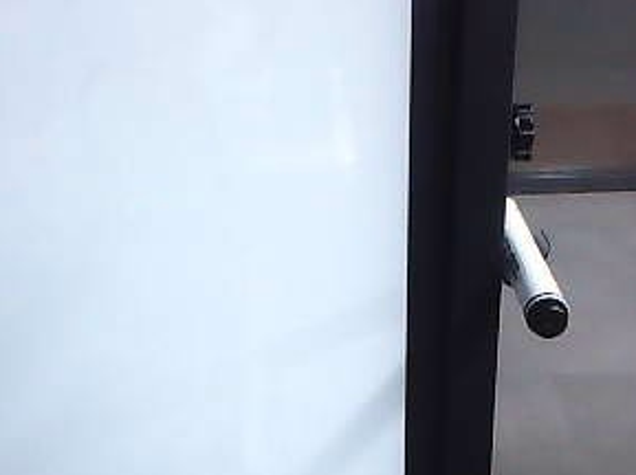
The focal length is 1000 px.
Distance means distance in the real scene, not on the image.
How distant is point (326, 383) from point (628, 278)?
7.748 feet

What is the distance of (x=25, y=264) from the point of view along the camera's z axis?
1.383 feet

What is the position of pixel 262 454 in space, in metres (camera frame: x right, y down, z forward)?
(-0.026, 0.101, 0.458)

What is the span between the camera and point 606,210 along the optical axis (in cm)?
319.3

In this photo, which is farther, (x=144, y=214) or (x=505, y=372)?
(x=505, y=372)

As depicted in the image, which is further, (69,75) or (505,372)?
(505,372)

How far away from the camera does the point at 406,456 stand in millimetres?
454

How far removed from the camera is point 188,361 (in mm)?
439

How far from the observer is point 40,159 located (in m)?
0.405

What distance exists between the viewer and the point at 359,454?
1.505 ft

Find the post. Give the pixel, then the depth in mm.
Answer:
[463, 262], 406 mm

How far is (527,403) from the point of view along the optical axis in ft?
6.758

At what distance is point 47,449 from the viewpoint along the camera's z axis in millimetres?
455

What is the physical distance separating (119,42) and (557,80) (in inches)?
118.10

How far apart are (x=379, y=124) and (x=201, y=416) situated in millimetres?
155

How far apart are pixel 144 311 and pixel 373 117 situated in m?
0.128

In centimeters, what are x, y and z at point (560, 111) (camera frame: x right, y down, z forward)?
(77.6, -40.2, 327.3)
